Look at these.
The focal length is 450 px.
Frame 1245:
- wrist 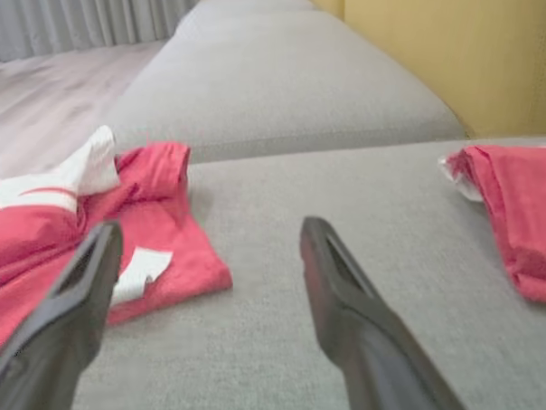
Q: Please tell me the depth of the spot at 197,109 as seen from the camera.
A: 25.2in
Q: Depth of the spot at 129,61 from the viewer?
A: 111.2in
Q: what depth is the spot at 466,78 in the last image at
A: 26.0in
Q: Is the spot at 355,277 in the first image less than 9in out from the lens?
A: yes
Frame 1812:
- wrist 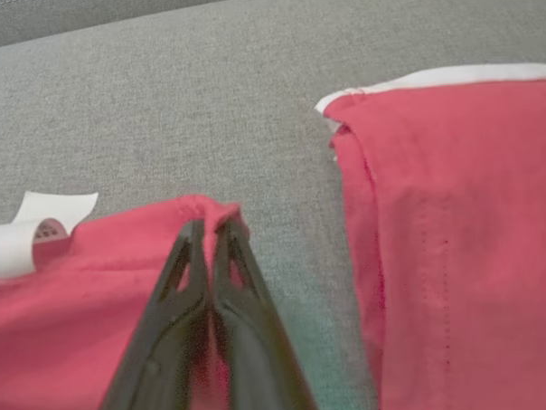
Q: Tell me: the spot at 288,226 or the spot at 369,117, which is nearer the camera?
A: the spot at 369,117
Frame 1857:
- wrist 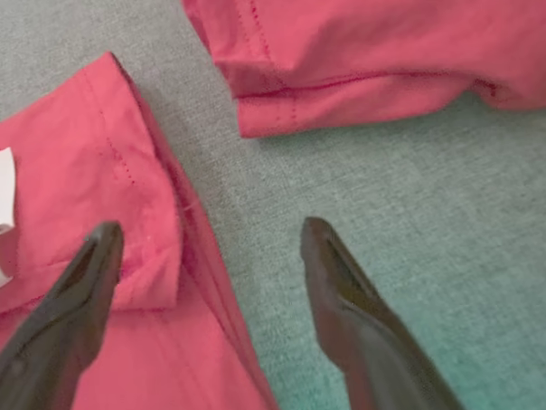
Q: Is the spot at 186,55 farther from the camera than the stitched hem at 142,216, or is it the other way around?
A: the spot at 186,55
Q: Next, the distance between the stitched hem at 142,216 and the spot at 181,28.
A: 3.9in
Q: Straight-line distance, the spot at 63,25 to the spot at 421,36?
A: 6.4in
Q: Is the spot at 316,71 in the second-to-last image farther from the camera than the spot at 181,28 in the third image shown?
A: yes
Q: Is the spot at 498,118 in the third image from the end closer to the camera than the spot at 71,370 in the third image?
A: no
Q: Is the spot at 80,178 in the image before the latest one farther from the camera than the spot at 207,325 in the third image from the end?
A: no
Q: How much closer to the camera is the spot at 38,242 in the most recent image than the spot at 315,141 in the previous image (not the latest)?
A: 2.8in
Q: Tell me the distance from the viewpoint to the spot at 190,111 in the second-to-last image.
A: 8.3in
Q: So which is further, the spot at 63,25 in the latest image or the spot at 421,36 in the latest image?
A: the spot at 63,25 in the latest image
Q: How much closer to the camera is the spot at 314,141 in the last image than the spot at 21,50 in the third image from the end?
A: 130.6in
